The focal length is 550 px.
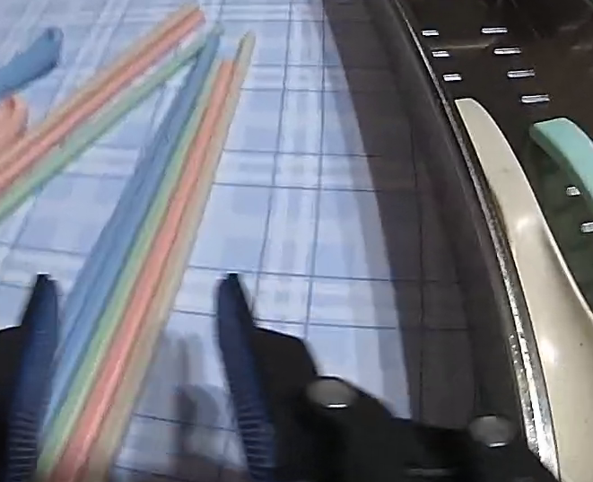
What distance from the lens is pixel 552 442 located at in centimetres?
10.4

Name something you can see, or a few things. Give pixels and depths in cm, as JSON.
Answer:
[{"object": "cream spoon", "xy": [551, 313], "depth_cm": 14.9}, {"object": "steel tray", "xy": [425, 89], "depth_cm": 16.4}]

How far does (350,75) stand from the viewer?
0.737 feet

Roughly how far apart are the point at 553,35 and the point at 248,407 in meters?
0.221

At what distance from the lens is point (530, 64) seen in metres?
0.228

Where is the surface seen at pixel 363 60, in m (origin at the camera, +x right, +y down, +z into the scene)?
(0.032, -0.076, 0.231)

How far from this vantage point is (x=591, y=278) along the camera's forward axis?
16.8cm

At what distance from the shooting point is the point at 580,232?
0.179m

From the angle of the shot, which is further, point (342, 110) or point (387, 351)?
point (342, 110)

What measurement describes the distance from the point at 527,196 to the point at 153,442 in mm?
130

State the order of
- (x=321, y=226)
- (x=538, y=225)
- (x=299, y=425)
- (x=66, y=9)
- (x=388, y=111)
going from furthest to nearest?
1. (x=66, y=9)
2. (x=388, y=111)
3. (x=321, y=226)
4. (x=538, y=225)
5. (x=299, y=425)

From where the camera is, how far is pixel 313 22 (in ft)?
0.811

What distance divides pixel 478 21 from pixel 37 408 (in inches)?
9.79

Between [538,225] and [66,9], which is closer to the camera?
[538,225]

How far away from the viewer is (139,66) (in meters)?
0.230

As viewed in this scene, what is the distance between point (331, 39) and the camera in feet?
0.786

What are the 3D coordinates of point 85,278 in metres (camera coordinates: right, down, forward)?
(-0.067, 0.013, 0.170)

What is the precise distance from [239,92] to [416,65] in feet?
0.265
